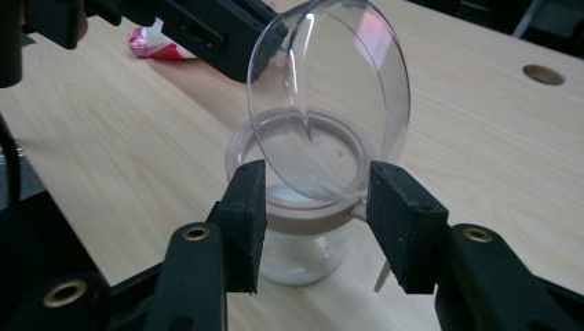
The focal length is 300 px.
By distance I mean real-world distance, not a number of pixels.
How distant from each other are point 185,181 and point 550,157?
35.1 centimetres

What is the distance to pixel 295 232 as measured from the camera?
0.150 meters

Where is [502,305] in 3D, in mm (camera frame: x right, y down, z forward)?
(35, 23, 49)

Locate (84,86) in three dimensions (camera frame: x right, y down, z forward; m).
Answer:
(-0.234, -0.091, 0.336)

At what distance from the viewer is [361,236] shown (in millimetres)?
231

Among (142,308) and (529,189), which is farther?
(529,189)

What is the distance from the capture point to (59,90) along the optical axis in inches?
12.98

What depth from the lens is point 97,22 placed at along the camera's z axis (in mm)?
432

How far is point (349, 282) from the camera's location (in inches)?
8.18

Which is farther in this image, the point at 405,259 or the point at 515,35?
the point at 515,35

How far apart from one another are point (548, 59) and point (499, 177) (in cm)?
27.3

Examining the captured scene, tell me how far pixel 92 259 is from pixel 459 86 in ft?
1.367

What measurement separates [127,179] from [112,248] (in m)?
0.064

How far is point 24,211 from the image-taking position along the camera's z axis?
1.040ft

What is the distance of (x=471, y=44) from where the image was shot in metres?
0.438

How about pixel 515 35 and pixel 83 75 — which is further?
pixel 515 35

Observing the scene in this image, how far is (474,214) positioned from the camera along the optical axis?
24.7 centimetres

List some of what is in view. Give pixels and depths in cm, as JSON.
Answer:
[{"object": "pinkish collar", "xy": [303, 214], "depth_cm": 14.5}]
